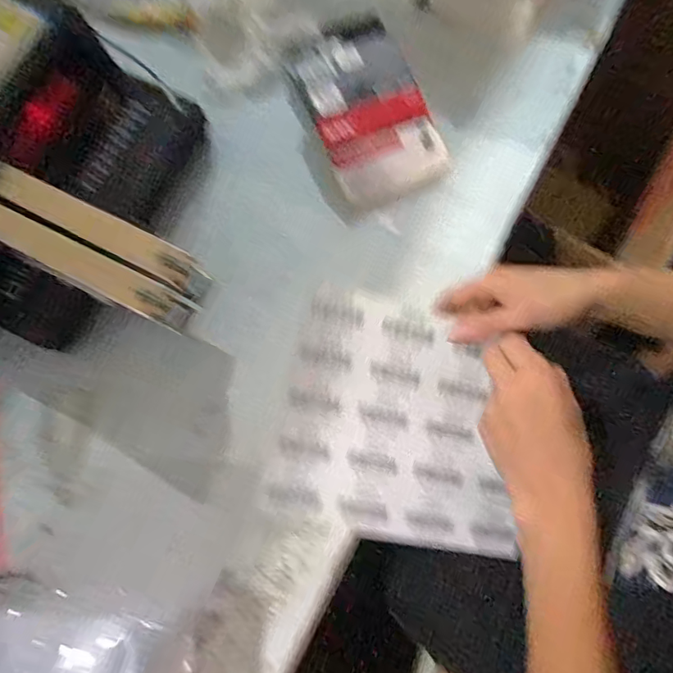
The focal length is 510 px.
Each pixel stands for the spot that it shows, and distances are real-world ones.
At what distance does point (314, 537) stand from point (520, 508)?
0.186 metres

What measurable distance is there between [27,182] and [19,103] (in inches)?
3.26

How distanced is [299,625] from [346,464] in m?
0.133

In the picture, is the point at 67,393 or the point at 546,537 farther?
the point at 67,393

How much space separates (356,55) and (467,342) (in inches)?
11.78

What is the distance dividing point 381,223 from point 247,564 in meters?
0.325

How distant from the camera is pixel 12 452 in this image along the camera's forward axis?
0.463m

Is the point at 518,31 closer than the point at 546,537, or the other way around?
the point at 546,537

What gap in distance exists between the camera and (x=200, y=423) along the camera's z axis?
1.474 feet

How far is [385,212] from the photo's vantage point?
1.602 feet

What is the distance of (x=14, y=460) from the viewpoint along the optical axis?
46.2 centimetres

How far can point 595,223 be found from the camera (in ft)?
2.528

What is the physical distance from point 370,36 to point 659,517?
46.7 centimetres

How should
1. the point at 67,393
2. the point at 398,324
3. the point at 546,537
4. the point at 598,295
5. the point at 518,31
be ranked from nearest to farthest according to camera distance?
the point at 546,537 → the point at 598,295 → the point at 398,324 → the point at 67,393 → the point at 518,31

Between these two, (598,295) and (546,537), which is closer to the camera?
(546,537)

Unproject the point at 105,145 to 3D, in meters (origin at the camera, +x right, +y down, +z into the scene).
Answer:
(-0.209, -0.174, 0.472)

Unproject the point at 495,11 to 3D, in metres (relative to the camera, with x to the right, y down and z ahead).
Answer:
(0.164, -0.334, 0.504)

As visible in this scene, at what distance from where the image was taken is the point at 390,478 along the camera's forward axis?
0.439 m

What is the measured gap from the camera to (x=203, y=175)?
50.7 centimetres

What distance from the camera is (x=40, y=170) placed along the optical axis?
0.446 metres

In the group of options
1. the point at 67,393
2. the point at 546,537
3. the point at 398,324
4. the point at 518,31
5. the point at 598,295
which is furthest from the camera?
the point at 518,31

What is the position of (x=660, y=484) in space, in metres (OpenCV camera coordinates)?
(0.179, 0.082, 0.272)

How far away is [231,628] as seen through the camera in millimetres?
419
